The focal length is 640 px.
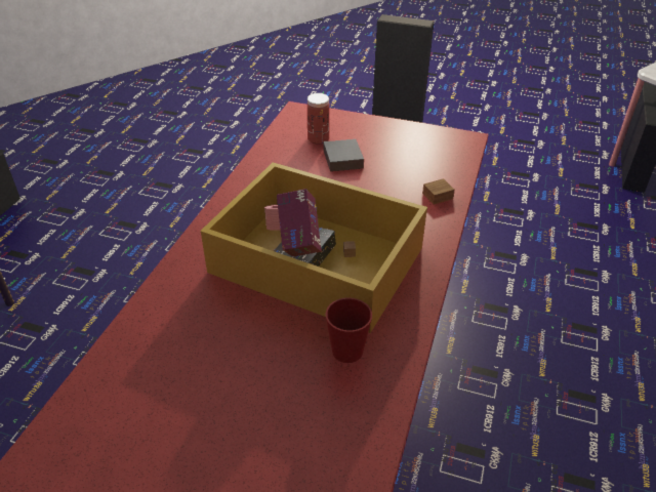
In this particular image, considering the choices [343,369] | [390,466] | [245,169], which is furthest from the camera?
[245,169]

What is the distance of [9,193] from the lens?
2.673 meters

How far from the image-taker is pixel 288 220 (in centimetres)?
131.3

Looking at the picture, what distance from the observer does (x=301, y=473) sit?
3.466 ft

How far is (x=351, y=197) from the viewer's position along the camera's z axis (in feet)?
4.887

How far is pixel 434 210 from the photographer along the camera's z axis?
1610 millimetres

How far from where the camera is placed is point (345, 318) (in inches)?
49.09

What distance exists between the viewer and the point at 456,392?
6.499 ft

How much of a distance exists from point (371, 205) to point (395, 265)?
0.215 meters

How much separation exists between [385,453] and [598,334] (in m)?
1.357

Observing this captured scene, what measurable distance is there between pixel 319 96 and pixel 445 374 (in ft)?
3.119

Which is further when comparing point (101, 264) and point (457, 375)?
point (101, 264)

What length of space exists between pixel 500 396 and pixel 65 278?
5.243ft

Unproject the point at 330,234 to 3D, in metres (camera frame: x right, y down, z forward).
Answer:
(0.006, -0.027, 1.451)

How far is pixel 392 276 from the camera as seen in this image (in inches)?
51.77

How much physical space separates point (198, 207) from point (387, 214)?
1.418 m

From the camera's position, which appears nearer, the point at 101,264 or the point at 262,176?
the point at 262,176

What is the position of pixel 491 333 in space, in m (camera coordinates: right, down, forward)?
(0.555, 0.298, 2.167)

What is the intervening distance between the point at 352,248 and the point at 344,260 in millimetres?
33

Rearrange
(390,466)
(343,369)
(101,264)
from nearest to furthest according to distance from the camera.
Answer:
(390,466) < (343,369) < (101,264)

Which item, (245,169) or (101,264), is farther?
(101,264)

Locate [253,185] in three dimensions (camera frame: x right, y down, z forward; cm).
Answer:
(-17.3, -14.2, 148.3)

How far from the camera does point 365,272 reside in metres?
1.429
